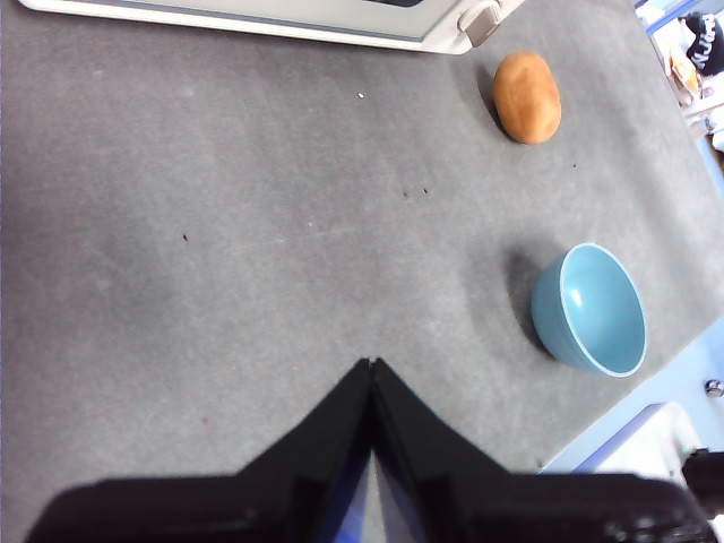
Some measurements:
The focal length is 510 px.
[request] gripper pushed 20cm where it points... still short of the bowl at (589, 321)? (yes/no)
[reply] Yes
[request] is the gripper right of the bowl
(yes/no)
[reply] No
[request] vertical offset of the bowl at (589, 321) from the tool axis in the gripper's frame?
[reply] 15.3cm down
